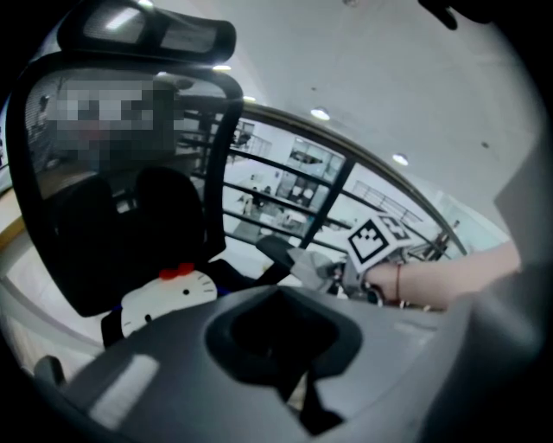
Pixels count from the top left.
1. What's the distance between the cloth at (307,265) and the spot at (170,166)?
Looks like 37.6cm.
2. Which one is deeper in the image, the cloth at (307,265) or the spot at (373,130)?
The spot at (373,130).
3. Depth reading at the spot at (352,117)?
312.7cm from the camera.
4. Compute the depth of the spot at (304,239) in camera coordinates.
About 78.6cm.
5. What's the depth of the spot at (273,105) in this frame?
It's about 352.3cm away.
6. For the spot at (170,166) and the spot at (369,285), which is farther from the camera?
Probably the spot at (170,166).
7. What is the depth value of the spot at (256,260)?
I'd estimate 91.2cm.
